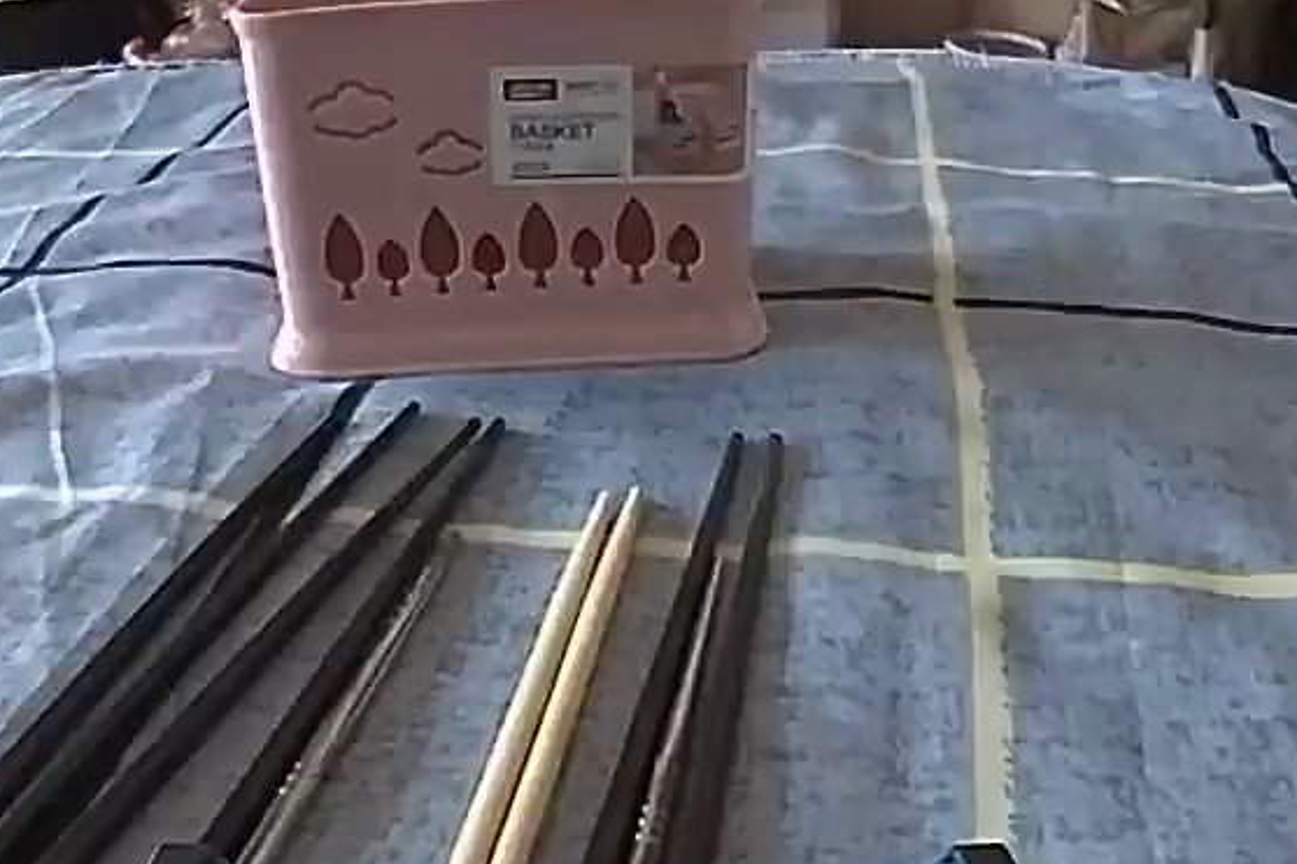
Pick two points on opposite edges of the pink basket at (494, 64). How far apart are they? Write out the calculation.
True size ~ 13.6 cm
Edge pixels: (258, 127), (748, 100)
Apparent size = sqrt((748 - 258)**2 + (127 - 100)**2) = 491 px
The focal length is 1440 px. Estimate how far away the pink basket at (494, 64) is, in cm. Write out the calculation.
Distance from the camera = focal length * true size / apparent size = 1440 * 13.6 / 491 = 39.9 cm
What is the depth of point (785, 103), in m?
0.637
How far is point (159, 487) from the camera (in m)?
0.357
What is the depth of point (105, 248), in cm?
51.4
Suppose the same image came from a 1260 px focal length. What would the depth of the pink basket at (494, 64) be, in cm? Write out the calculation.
Distance from the camera = focal length * true size / apparent size = 1260 * 13.6 / 491 = 34.9 cm
